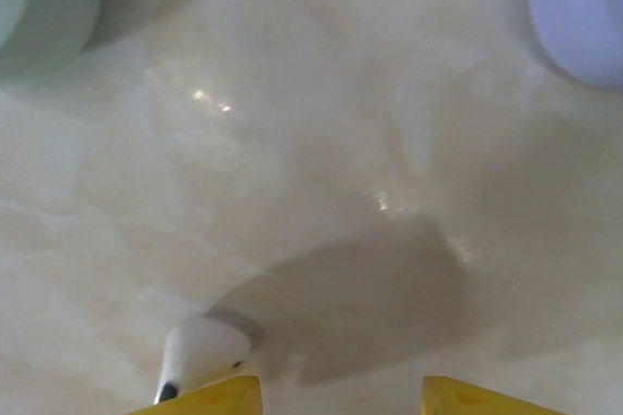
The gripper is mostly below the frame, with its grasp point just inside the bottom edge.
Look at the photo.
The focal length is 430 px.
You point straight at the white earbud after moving 3.0 centimetres left and 1.1 centimetres up.
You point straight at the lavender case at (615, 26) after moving 3.8 centimetres right and 7.3 centimetres up.
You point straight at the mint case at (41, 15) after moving 4.0 centimetres left and 7.4 centimetres up.
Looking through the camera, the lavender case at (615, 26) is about 5.9 centimetres away.
